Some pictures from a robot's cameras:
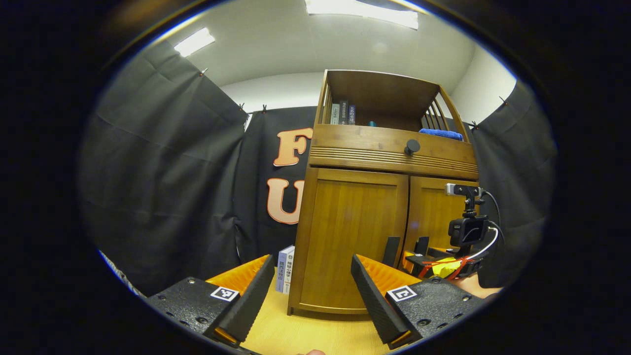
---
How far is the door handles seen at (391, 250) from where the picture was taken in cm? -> 30.5 centimeters
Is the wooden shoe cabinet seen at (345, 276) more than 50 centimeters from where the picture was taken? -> nope
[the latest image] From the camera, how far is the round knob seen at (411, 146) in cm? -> 31.2 centimeters
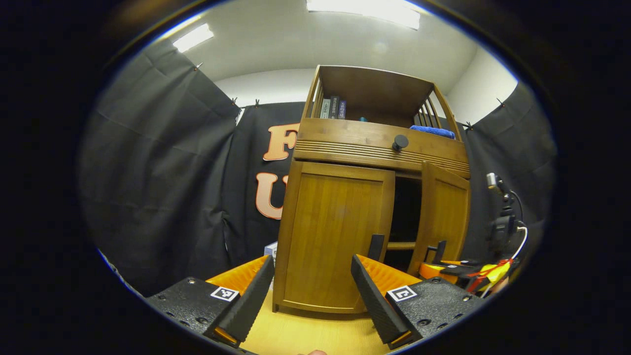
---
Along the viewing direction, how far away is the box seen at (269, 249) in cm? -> 52.0 centimeters
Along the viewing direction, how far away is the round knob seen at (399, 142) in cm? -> 31.1 centimeters
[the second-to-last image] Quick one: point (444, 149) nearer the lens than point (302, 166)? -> yep
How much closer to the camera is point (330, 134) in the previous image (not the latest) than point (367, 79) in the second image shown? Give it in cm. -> 12.4 centimeters
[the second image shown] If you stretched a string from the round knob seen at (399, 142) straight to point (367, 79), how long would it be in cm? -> 43.8 centimeters
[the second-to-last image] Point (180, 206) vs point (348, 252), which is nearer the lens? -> point (348, 252)
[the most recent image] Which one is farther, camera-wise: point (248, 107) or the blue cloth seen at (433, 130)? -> point (248, 107)
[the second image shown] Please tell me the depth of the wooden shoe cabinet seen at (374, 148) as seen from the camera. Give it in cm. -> 34.6 centimeters
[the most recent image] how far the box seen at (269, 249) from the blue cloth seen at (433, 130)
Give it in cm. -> 71.3 centimeters
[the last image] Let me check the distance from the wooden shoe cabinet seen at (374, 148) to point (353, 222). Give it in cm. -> 20.1 centimeters
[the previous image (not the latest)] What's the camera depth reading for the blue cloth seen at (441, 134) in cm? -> 33.8 centimeters
